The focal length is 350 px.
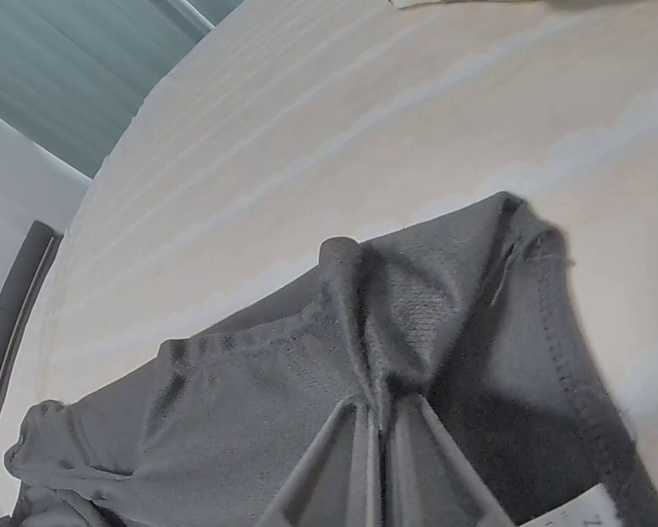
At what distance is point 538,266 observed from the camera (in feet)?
0.299

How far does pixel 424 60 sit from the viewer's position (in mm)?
176

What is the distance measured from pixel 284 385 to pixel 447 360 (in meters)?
0.065

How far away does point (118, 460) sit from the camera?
7.85 inches

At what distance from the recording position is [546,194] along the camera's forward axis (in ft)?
0.336

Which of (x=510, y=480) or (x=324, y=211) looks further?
(x=324, y=211)

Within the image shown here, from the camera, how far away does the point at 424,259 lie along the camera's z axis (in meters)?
0.110

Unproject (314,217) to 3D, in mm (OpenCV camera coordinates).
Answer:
(-8, -23, 179)

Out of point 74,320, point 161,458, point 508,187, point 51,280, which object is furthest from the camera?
point 51,280

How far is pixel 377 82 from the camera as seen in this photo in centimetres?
19.7

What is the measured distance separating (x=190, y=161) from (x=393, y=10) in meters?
0.266

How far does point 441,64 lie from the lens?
16.5 centimetres

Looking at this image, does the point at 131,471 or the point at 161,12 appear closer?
the point at 131,471

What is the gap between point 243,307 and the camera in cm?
18.7

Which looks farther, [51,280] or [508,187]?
[51,280]

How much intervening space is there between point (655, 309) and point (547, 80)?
10.1 cm

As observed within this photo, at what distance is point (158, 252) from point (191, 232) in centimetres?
6.2

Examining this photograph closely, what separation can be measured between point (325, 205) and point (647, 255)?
14.0 cm

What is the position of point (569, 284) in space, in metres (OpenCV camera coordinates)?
(0.069, 0.008, 0.087)

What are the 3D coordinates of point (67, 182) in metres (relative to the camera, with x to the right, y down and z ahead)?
(-1.861, -0.505, 2.142)

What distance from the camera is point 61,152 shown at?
2.024m

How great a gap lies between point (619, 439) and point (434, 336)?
5.6 cm

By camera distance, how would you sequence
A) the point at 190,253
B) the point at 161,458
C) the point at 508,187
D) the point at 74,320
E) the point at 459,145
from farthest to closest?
the point at 74,320, the point at 190,253, the point at 161,458, the point at 459,145, the point at 508,187
